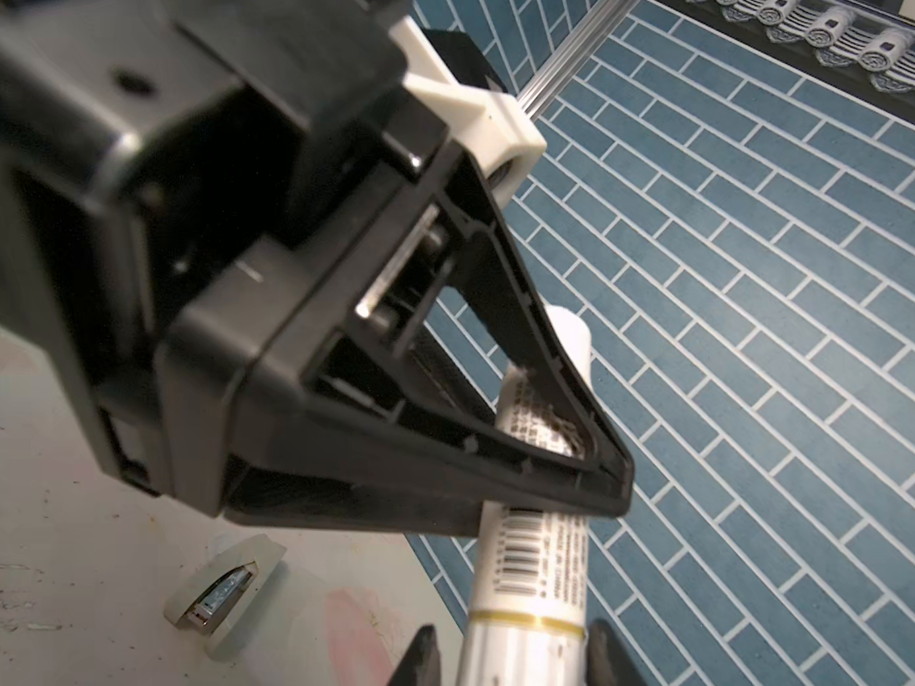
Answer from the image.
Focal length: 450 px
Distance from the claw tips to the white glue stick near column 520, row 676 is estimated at 1.3 cm.
